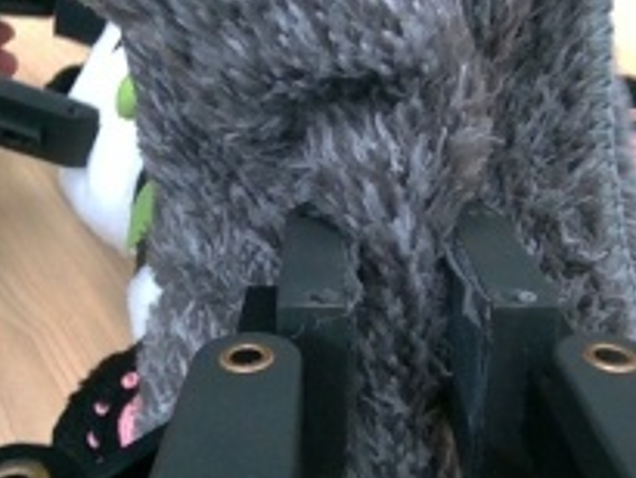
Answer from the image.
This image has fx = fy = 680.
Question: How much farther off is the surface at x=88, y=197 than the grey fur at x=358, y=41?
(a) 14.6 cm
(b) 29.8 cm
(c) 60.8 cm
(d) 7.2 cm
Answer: (a)

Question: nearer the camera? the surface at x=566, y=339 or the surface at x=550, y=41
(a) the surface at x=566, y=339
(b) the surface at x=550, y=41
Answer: (a)

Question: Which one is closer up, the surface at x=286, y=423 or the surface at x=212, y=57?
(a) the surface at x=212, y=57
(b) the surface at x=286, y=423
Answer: (b)

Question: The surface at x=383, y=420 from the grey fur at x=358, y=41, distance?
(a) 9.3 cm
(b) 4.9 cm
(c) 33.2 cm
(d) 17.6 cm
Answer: (b)

